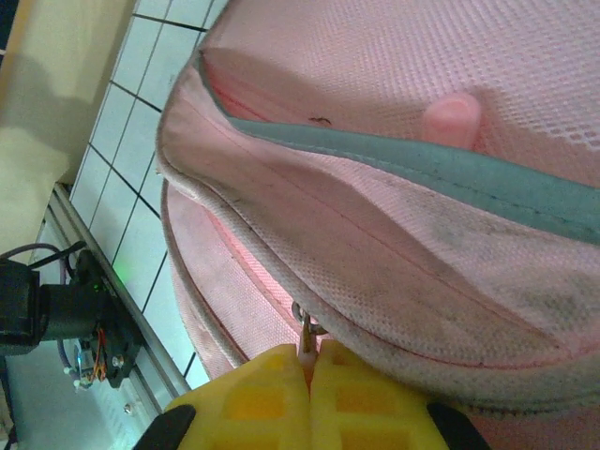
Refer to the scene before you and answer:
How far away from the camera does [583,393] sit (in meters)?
0.064

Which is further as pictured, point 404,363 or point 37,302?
point 37,302

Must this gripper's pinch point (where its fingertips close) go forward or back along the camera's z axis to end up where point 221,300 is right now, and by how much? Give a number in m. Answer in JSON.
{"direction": "forward", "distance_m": 0.048}

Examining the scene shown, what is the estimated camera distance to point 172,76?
1.398 feet

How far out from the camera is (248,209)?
0.111m

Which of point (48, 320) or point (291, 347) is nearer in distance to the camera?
point (291, 347)

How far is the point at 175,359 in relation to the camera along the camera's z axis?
0.346 meters

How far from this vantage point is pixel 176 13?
442 millimetres

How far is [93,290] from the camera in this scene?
43.2cm

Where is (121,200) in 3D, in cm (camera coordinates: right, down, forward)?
(-22.6, -3.6, 46.6)

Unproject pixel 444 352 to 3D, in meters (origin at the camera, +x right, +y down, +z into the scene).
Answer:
(0.028, 0.024, 0.071)

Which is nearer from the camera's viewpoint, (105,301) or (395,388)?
(395,388)

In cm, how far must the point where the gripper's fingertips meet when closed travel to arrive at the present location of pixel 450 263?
4.4

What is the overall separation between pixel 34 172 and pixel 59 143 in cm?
6.3

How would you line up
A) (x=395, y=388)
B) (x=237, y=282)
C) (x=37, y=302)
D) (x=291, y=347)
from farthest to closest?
(x=37, y=302), (x=237, y=282), (x=291, y=347), (x=395, y=388)

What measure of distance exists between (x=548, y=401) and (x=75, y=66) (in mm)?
714

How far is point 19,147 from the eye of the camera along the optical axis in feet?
1.918

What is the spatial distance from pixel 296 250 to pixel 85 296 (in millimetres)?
408

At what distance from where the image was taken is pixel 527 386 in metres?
0.065

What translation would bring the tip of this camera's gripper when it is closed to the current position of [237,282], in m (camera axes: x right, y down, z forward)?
(-0.025, -0.014, 0.046)

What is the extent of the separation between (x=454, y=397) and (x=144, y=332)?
38.1 cm

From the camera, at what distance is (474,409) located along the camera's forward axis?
67mm

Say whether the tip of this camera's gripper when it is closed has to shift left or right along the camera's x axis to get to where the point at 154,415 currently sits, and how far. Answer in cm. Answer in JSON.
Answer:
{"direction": "left", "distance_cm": 14.3}

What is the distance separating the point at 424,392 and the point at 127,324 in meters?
0.397

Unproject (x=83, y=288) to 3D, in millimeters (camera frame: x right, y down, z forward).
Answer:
(-250, 69, 425)

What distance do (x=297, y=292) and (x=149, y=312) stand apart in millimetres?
345

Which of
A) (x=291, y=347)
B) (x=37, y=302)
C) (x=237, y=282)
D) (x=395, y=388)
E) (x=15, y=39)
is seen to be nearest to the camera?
(x=395, y=388)
